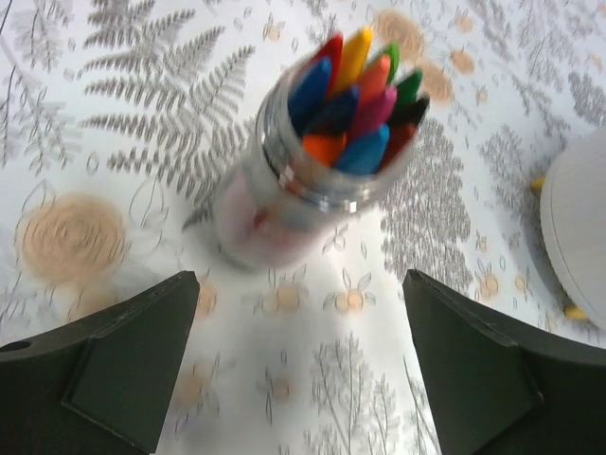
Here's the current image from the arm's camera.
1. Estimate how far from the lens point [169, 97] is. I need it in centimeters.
18.9 cm.
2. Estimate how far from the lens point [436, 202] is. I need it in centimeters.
23.1 cm.
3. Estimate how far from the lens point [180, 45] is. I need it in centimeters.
19.9 cm.
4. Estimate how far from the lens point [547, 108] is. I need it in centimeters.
29.5 cm.
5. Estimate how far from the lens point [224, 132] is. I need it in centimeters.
19.5 cm.
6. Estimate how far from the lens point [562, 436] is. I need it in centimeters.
6.2 cm.
